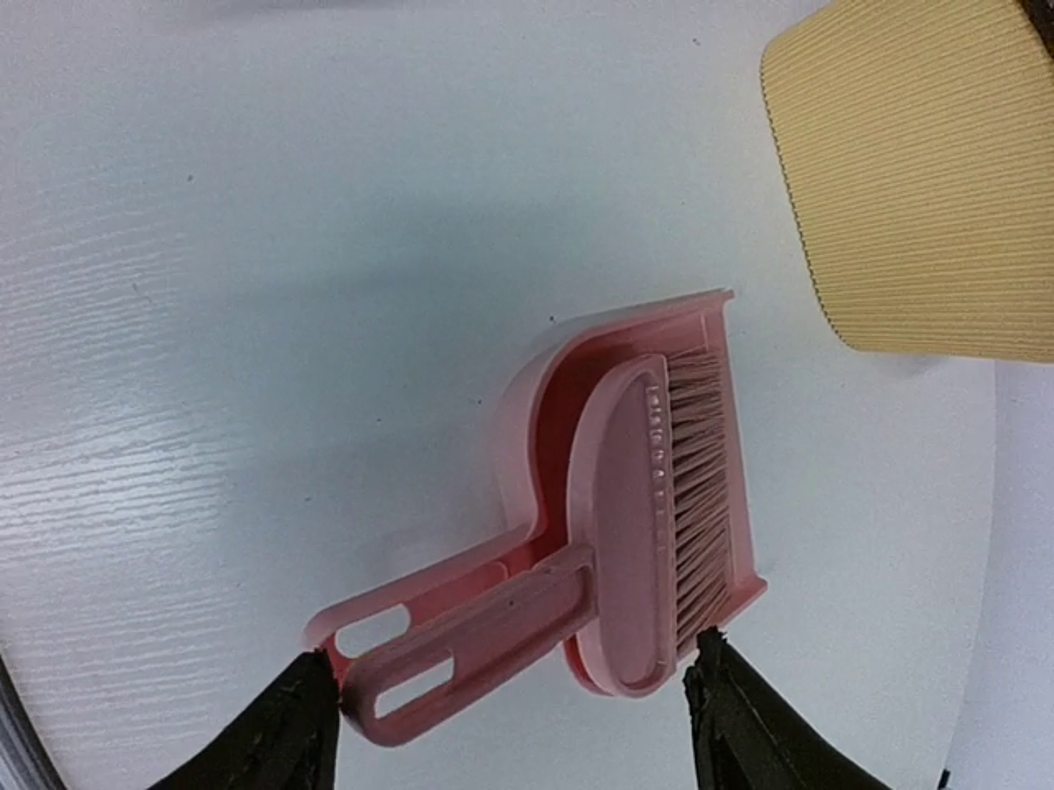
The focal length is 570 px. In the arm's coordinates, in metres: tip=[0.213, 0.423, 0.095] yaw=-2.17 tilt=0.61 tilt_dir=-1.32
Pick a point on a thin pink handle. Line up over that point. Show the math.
Thin pink handle: at (496, 634)
Where the gripper would land: (458, 628)
Gap right in the image ≈ 0.012 m
Gap up in the image ≈ -0.007 m
Image right, in the arm's axes = (cos(yaw), sin(yaw)) = (cos(-2.17), sin(-2.17)) = (-0.564, -0.826)
Image up, in the arm's axes = (-sin(yaw), cos(yaw)) = (0.826, -0.564)
Move = gap right · image right + gap up · image up = 0.012 · (-0.564, -0.826) + (-0.007) · (0.826, -0.564) = (-0.013, -0.006) m
Goal = tip + move = (0.213, 0.423) + (-0.013, -0.006) = (0.200, 0.417) m
Distance to move = √((-0.013)² + (-0.006)²) = 0.014 m
Lined up before the move (within 0.02 m)? 0.014 < 0.02, so yes
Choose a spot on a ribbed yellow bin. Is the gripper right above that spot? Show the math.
Ribbed yellow bin: at (913, 106)
Where the gripper would land: (458, 628)
Gap right in the image ≈ 0.192 m
Gap up in the image ≈ 0.171 m
Image right, in the arm's axes = (cos(yaw), sin(yaw)) = (cos(-2.17), sin(-2.17)) = (-0.564, -0.826)
Image up, in the arm's axes = (-sin(yaw), cos(yaw)) = (0.826, -0.564)
Move = gap right · image right + gap up · image up = 0.192 · (-0.564, -0.826) + 0.171 · (0.826, -0.564) = (0.033, -0.255) m
Goal = tip + move = (0.213, 0.423) + (0.033, -0.255) = (0.246, 0.168) m
Distance to move = √(0.033² + (-0.255)²) = 0.257 m
Lined up (within 0.02 m)? 0.257 ≥ 0.02, so no
